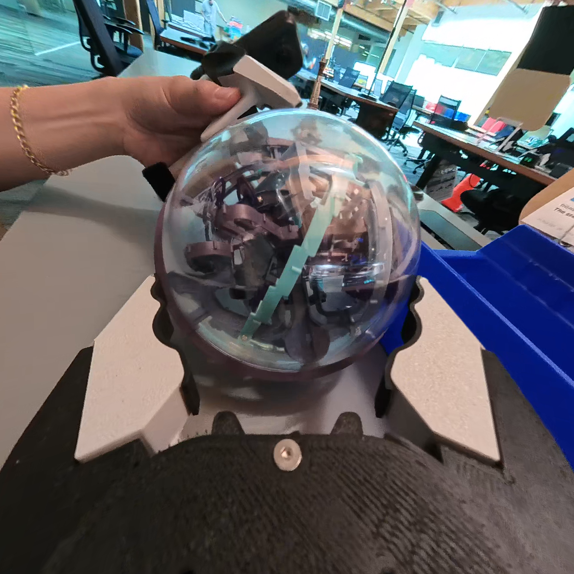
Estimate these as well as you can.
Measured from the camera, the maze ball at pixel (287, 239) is 10.1 centimetres away.
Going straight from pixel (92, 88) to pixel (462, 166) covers 210.2 centimetres.
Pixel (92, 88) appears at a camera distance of 19.6 centimetres.
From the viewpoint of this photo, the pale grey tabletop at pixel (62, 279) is 19.5 centimetres away.
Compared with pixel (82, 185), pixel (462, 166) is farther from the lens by 136.2 centimetres.
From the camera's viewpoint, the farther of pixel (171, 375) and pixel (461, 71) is pixel (461, 71).
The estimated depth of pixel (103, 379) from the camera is 6.9 centimetres.
